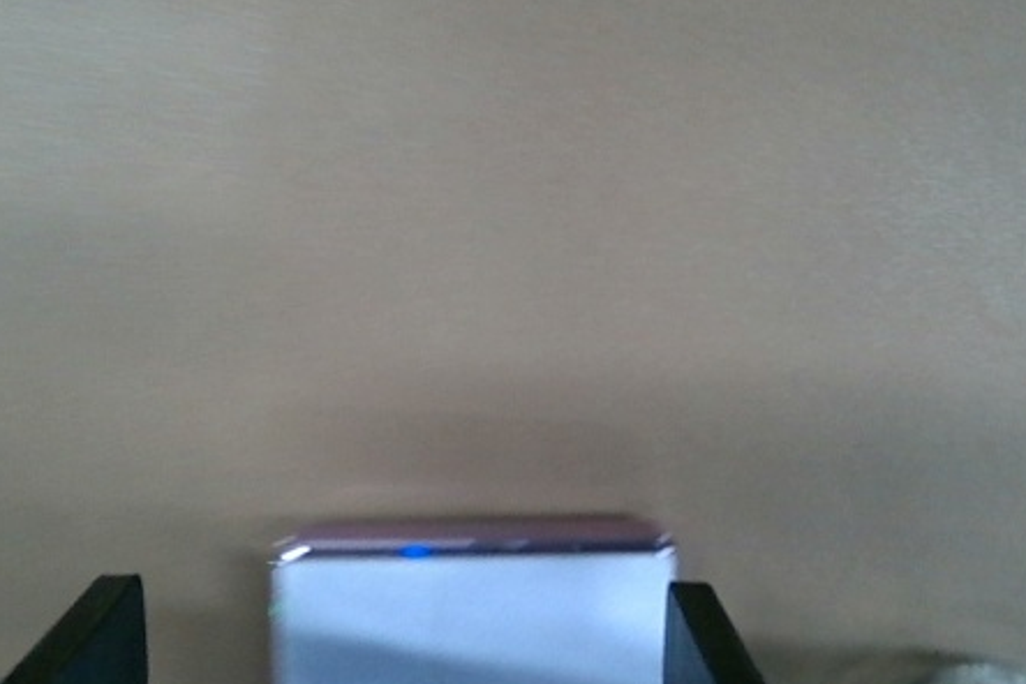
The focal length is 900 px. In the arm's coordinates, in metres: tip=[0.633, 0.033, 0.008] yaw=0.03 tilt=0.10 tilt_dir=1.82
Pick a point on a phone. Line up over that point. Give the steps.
Phone: at (472, 680)
Going straight down, the gripper lands at: (419, 579)
Gap right in the picture ≈ 0.010 m
Gap up in the picture ≈ -0.020 m
Picture right, in the arm's axes = (cos(yaw), sin(yaw)) = (cos(0.03), sin(0.03)) = (1.000, 0.030)
Picture up, in the arm's axes = (-sin(yaw), cos(yaw)) = (-0.030, 1.000)
Move = gap right × picture right + gap up × picture up = 0.010 × (1.000, 0.030) + (-0.020) × (-0.030, 1.000) = (0.011, -0.020) m
Goal = tip + move = (0.633, 0.033) + (0.011, -0.020) = (0.644, 0.013) m
Distance to move = √(0.011² + (-0.020)²) = 0.023 m
Already lined up (within 0.02 m)? 0.023 ≥ 0.02, so no
